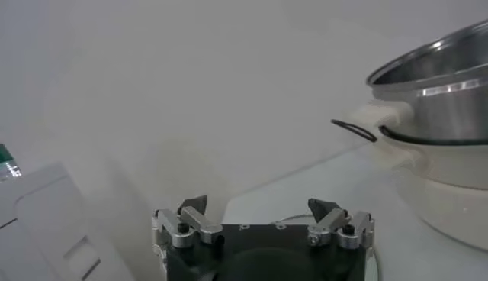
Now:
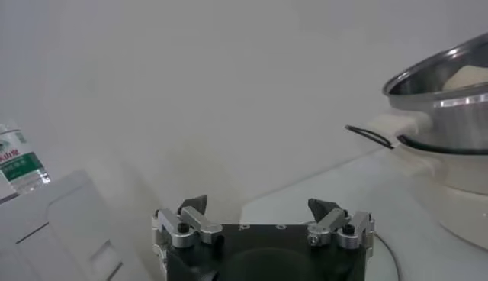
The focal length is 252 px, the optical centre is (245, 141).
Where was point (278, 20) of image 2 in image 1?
[264, 11]
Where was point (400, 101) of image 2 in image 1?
[383, 91]
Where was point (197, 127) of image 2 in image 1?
[181, 121]
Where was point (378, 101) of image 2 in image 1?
[362, 95]
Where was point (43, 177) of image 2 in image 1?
[13, 170]
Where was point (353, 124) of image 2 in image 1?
[338, 118]
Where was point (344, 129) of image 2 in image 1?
[329, 123]
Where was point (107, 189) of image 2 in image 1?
[86, 184]
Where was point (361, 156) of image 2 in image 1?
[347, 152]
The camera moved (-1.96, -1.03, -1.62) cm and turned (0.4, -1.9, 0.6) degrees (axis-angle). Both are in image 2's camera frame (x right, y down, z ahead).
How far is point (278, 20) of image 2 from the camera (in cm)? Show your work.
In image 1: (264, 11)
Lens distortion: small
With the camera's turn undone = (264, 11) rotated by (-0.4, 1.9, -0.6) degrees = (271, 13)
Shift in x = 271 − 278 = -7 px, too small to triangulate
Depth ≈ 62.3 cm
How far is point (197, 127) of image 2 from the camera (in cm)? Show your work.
In image 1: (181, 121)
Lens distortion: small
With the camera's turn undone = (181, 121) rotated by (-0.4, 1.9, -0.6) degrees = (190, 124)
Shift in x = 190 − 197 = -7 px, too small to triangulate
Depth ≈ 68.8 cm
